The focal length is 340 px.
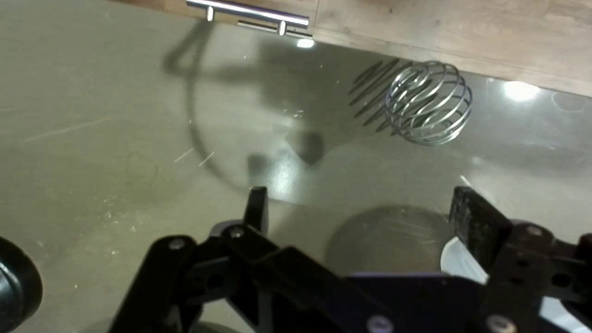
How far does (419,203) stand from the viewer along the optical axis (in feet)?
0.876

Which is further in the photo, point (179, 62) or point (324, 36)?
point (324, 36)

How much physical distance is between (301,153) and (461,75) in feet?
0.413

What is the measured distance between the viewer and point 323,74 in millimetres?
243

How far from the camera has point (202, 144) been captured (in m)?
0.262

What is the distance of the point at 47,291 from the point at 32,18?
0.757 ft

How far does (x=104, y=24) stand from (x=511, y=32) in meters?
1.191

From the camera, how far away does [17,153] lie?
27.1 centimetres

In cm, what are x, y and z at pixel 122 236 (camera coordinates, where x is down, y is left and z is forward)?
(5.9, 14.9, 28.8)

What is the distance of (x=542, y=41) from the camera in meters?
1.063

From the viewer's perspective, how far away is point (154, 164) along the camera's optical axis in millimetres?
268

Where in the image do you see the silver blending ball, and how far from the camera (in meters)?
[429,104], 0.245 meters

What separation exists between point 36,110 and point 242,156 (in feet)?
0.530

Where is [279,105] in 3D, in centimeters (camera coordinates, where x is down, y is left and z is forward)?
(-4.6, 1.4, 25.0)

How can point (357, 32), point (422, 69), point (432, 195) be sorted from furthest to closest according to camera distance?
1. point (357, 32)
2. point (432, 195)
3. point (422, 69)

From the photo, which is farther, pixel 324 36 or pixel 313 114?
pixel 324 36

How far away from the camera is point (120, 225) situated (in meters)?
0.285

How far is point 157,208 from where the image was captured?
10.98 inches
